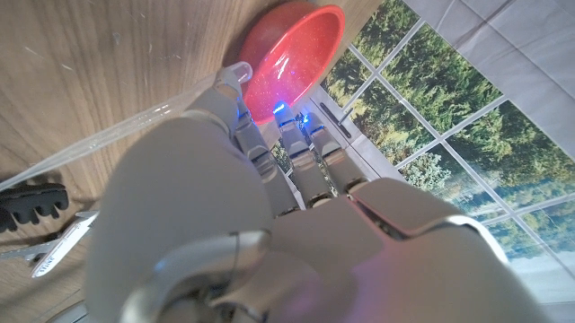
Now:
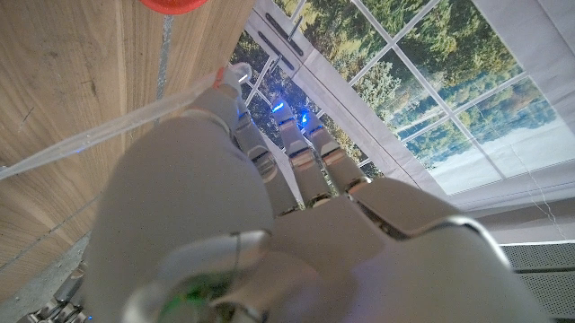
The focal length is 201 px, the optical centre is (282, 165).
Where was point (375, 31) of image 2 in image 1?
[422, 127]
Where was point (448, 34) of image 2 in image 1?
[501, 139]
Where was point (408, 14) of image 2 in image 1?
[456, 118]
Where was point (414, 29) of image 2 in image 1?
[464, 130]
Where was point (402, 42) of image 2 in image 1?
[451, 139]
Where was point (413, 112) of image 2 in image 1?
[466, 204]
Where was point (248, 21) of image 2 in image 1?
[304, 105]
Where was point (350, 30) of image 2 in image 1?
[398, 123]
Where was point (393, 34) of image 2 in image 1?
[442, 132]
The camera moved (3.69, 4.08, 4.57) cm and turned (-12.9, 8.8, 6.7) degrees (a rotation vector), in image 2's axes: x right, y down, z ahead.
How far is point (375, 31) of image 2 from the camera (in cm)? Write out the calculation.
Same point in image 1: (422, 127)
Lens distortion: small, but non-square pixels can throw off triangulation
Estimated depth ≈ 41.6 cm
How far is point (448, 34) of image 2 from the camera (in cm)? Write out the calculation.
Same point in image 1: (501, 139)
Lens distortion: small, but non-square pixels can throw off triangulation
Estimated depth ≈ 36.8 cm
